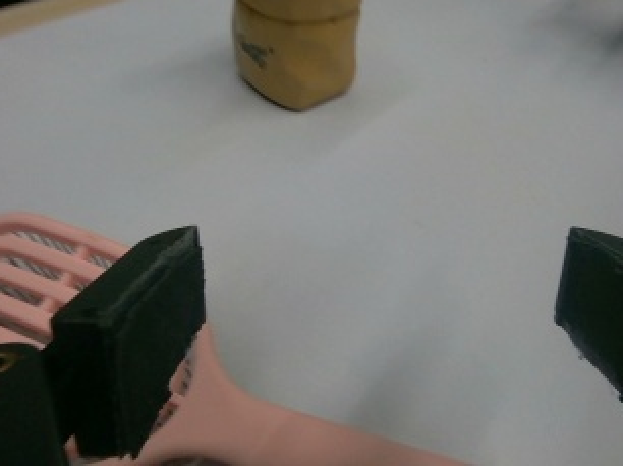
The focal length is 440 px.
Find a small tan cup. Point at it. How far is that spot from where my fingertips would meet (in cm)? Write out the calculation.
Where the fingertips would meet: pixel (379, 251), depth ≈ 11.4 cm
Small tan cup: pixel (296, 13), depth ≈ 23.9 cm
Forward = object depth - fingertip depth = 23.9 - 11.4 = 12.5 cm
Right of the fingertips ≈ -3.4 cm
Down from the fingertips ≈ -12.1 cm
Straight-line distance = √(forward² + right² + down²) = √(12.5² + (-3.4)² + (-12.1)²) = 17.7 cm
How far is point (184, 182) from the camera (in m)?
0.24
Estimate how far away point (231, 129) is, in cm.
27.0
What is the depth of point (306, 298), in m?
0.20
